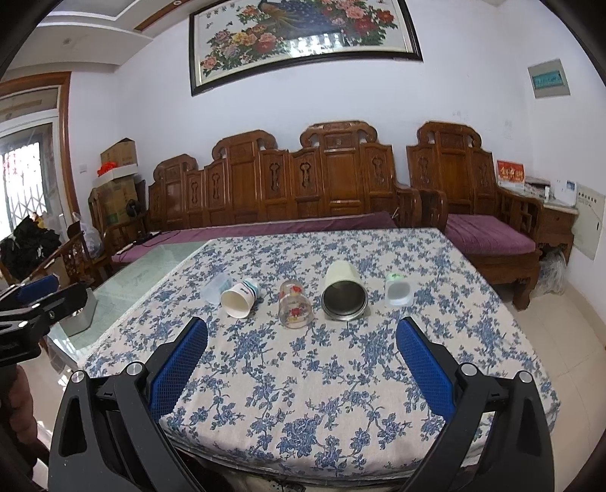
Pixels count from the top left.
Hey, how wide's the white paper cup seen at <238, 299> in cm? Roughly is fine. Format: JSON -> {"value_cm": 6}
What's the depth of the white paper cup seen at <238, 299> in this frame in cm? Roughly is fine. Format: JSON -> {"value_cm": 47}
